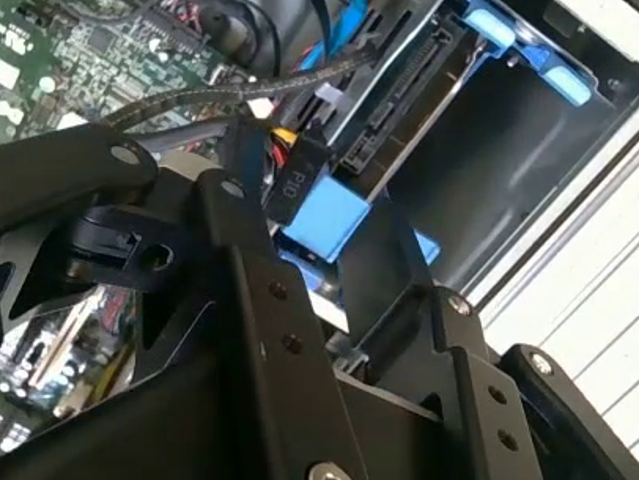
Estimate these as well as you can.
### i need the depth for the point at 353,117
216 mm

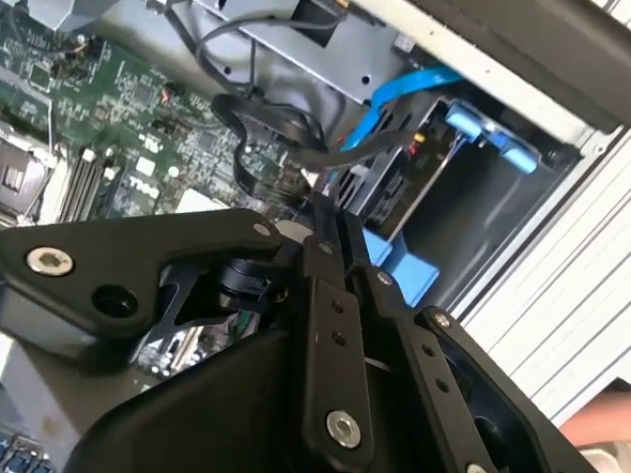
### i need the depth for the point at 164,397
64 mm

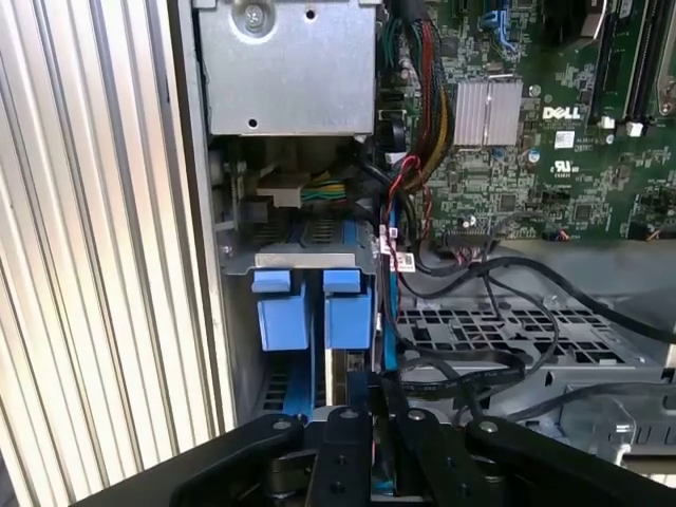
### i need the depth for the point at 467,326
324 mm

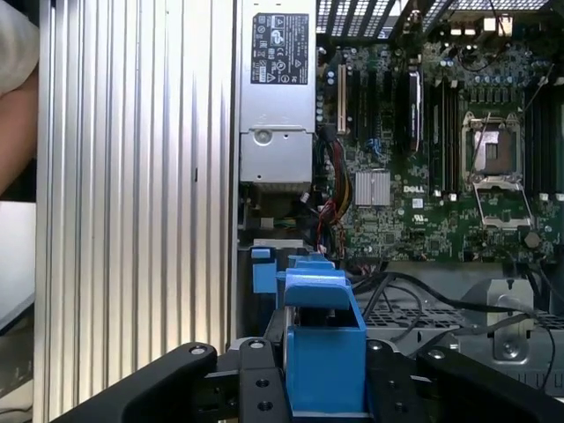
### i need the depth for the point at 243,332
367 mm

